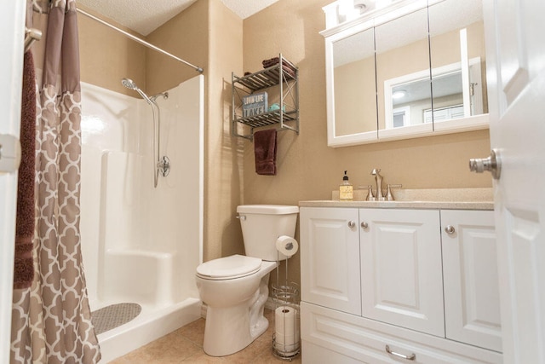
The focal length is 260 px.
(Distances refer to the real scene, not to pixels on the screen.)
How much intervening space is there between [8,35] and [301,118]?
1.72 metres

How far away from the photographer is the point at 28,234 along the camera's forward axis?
1.94ft

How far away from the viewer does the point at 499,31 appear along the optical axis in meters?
0.54

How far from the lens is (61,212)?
1104 millimetres

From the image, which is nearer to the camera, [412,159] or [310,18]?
[412,159]

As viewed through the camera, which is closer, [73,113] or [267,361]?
[73,113]

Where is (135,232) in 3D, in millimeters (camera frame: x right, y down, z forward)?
(-1206, 443, 2275)

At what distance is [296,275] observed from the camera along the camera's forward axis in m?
1.90

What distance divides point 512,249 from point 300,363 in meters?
1.24

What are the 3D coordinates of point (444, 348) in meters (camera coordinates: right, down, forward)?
(0.66, 0.63, 0.98)

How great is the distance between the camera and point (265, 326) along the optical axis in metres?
1.69

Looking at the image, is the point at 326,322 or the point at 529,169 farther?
the point at 326,322

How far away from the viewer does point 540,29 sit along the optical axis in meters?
0.35

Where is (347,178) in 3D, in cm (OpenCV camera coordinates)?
(48, -2, 165)

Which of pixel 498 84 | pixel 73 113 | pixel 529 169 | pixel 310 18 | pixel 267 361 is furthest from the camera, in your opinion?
pixel 310 18

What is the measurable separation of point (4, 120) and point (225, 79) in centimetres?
193

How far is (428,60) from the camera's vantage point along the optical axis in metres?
1.46

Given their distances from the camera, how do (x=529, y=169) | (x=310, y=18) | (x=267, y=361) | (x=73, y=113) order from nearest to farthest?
(x=529, y=169) → (x=73, y=113) → (x=267, y=361) → (x=310, y=18)

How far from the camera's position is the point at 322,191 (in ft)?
6.05

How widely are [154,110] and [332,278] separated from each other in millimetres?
2027

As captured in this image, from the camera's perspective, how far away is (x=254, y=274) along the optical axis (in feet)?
4.84

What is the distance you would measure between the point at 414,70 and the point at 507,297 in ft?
4.43

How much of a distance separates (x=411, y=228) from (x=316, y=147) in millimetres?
970
